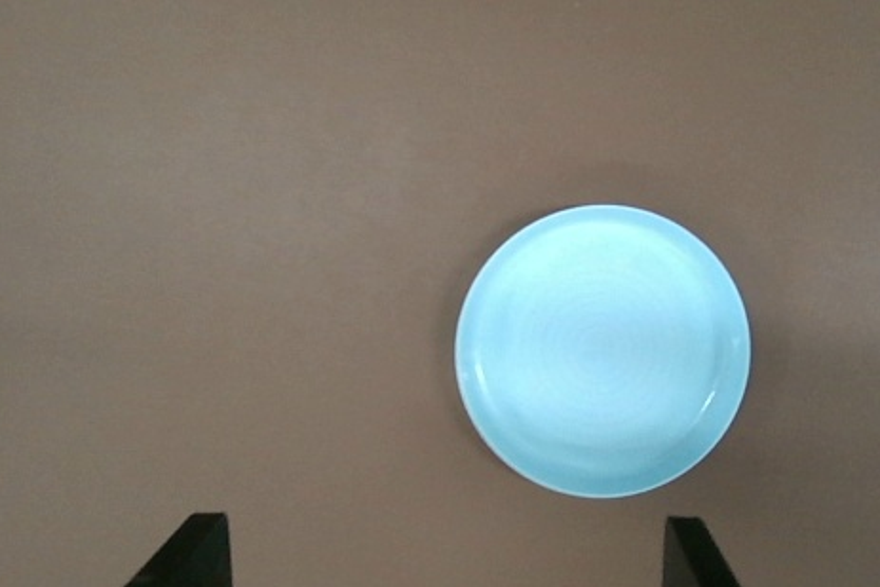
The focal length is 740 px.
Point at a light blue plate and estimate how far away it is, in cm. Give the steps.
Position in the image: (603, 327)
Opposite edges: (457, 351), (749, 351)
Size in the image = 749 - 457 = 292 px
Physical size ~ 18.6 cm
Distance from the camera = focal length * physical size / size in the image = 740 * 18.6 / 292 = 47.1 cm
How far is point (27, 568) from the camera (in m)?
0.488
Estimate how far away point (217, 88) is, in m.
0.482
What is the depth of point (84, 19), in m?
0.481
